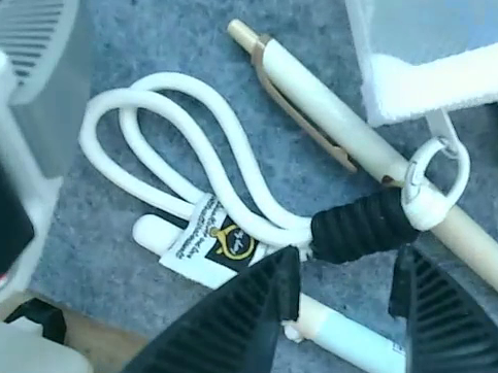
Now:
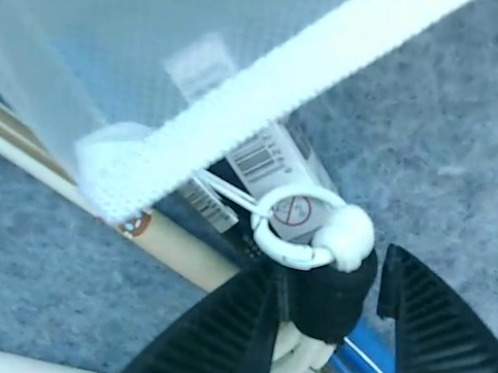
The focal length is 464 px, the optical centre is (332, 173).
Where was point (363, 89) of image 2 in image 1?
out of view
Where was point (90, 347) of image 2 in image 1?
[338, 282]
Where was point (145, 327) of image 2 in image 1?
hidden
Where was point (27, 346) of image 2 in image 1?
hidden
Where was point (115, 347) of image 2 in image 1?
[363, 287]
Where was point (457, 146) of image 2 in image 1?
out of view
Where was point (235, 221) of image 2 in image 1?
out of view
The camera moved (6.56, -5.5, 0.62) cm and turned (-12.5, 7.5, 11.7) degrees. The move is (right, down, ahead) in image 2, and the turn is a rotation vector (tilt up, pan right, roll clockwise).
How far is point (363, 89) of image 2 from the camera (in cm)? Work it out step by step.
In image 1: out of view, so can't triangulate
Depth by eye: about 11.9 cm
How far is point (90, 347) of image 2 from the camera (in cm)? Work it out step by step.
In image 1: (338, 282)
Lens distortion: small
Corrected for the turn = (338, 282) rotated by (12.5, -7.5, -11.7) degrees = (289, 182)
Disparity in x = 289 - 90 = 199 px
Pixels from centre = 289 - 332 = -43 px
Depth = (focal length * move right - pixels from centre * move ahead) / disparity = (464 * 6.56 - (-43) * 0.62) / 199 = (3043.84 - (-26.66)) / 199 = 3070.5 / 199 = 15.4 cm
